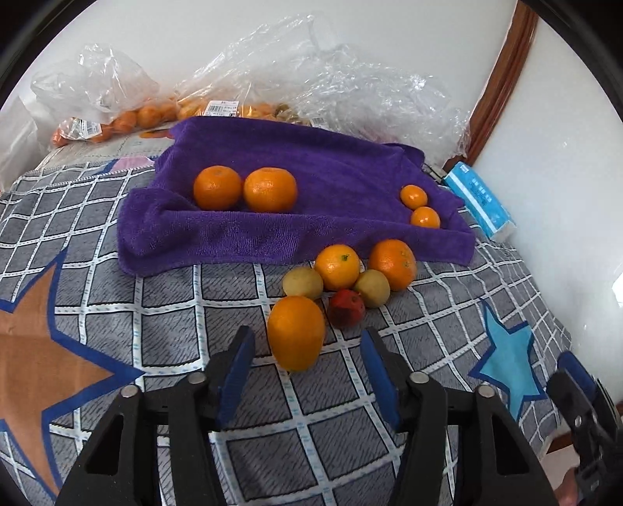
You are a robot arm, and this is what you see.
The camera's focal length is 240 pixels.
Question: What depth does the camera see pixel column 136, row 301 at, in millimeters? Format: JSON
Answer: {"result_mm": 119}

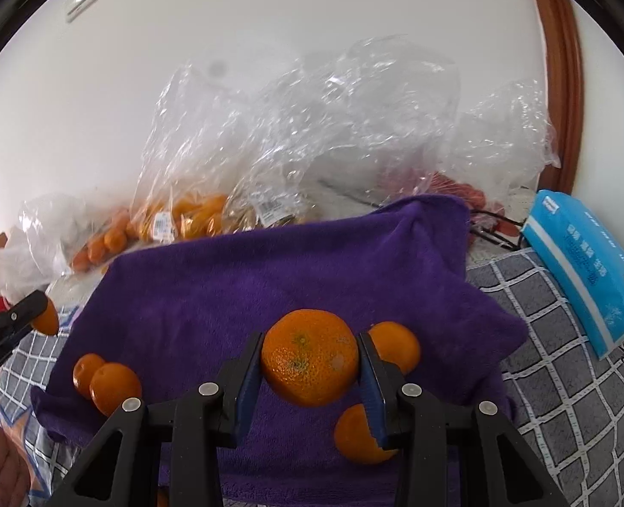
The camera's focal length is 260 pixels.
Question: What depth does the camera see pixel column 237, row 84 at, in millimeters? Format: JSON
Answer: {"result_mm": 299}

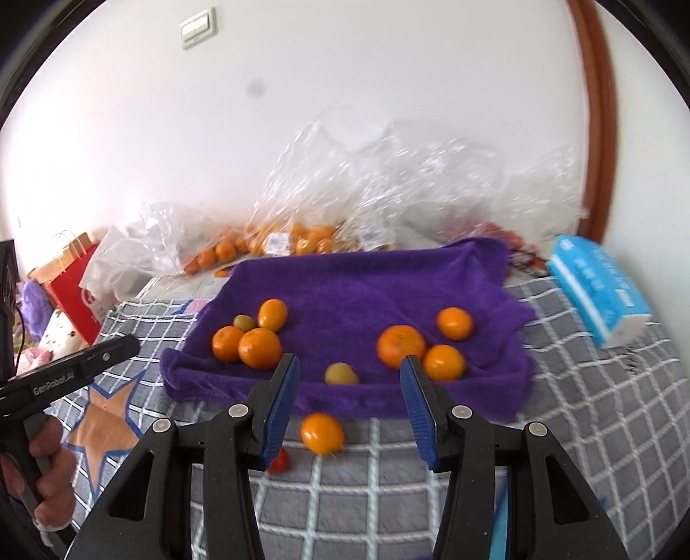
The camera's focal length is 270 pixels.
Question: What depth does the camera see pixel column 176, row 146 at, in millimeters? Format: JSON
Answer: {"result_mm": 427}

